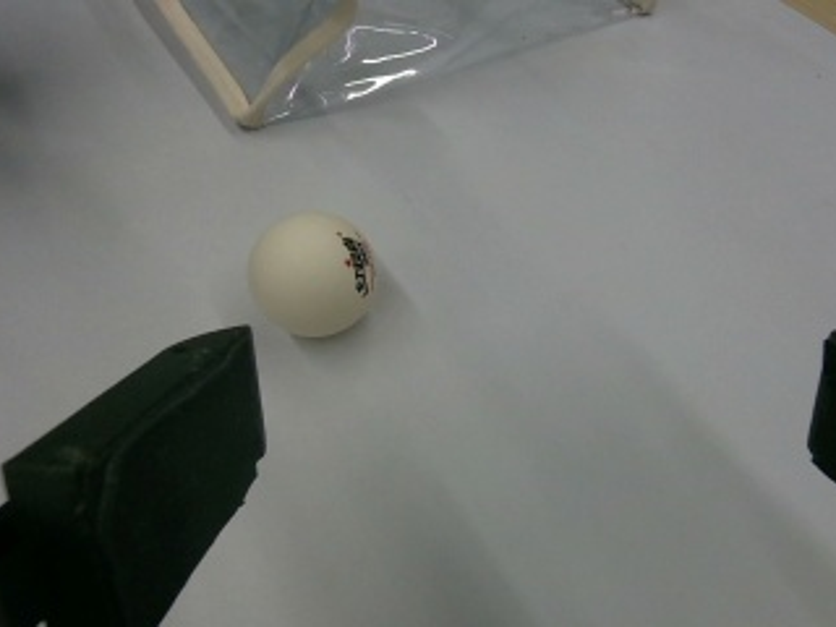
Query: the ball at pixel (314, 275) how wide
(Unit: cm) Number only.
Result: 3.7
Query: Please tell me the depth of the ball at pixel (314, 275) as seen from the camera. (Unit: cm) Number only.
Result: 16.4
